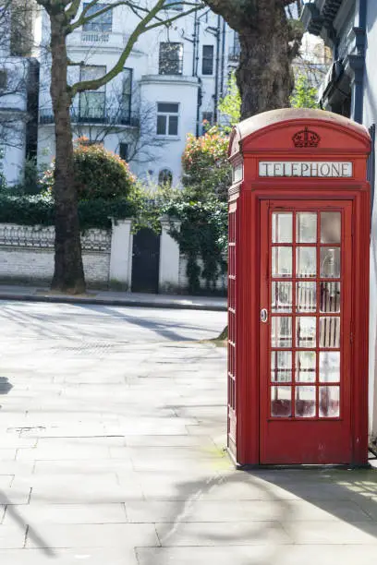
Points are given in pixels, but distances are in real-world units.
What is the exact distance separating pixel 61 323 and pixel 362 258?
1265cm

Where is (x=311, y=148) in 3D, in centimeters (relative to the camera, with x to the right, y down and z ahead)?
(87, -95, 718)

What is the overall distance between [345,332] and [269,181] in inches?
47.9

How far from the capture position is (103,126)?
48.9m

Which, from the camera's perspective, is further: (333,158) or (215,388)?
(215,388)

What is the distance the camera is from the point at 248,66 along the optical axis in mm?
15680

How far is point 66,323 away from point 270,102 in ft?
20.6

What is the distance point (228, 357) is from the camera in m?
8.08

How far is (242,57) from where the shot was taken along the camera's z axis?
1580 centimetres

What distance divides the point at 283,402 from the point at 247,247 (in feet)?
3.80

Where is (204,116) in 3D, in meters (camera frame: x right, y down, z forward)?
(0.80, -8.17, 50.22)

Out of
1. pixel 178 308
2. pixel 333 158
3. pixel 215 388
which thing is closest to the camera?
pixel 333 158

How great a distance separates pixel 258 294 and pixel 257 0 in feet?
30.2

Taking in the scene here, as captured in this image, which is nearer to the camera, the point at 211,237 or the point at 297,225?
the point at 297,225

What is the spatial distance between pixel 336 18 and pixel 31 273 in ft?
65.2

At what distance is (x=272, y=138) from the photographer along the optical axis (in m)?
7.19

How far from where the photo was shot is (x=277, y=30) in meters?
15.7

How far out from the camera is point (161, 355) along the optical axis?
14.5 metres

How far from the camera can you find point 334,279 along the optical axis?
7.30 meters

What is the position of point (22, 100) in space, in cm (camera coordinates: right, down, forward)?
(-791, -870, 4859)

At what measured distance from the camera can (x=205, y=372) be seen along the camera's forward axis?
12727mm

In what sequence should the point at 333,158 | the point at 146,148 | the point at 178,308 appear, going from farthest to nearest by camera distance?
the point at 146,148 > the point at 178,308 > the point at 333,158

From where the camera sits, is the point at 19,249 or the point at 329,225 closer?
the point at 329,225
